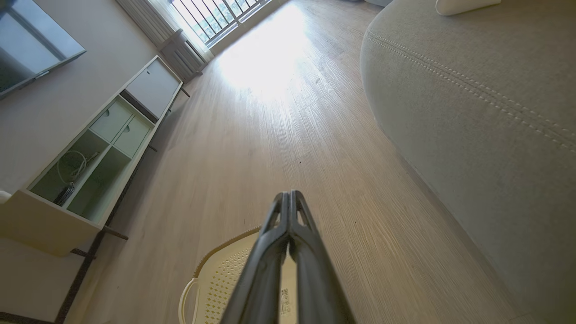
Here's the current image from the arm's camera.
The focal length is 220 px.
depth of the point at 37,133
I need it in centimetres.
Roughly 142.2 centimetres
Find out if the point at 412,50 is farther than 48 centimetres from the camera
No
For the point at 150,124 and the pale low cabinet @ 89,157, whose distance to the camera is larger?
The point at 150,124
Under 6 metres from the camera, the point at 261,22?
Yes
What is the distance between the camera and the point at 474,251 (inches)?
Roughly 15.7 inches
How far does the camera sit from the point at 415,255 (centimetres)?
Roughly 44.6 centimetres
